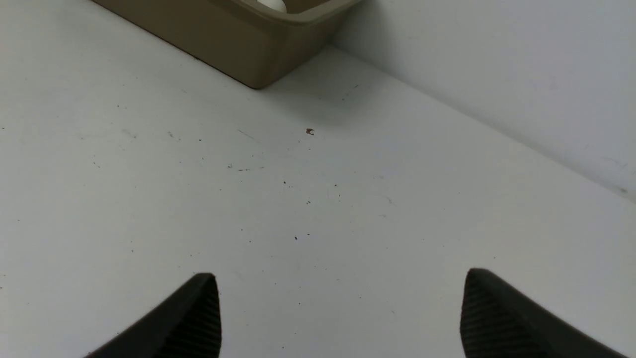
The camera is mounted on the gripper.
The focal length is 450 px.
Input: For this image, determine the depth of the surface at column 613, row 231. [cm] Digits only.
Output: 47.5
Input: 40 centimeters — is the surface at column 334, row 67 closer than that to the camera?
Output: No
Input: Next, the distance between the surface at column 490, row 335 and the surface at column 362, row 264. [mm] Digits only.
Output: 221
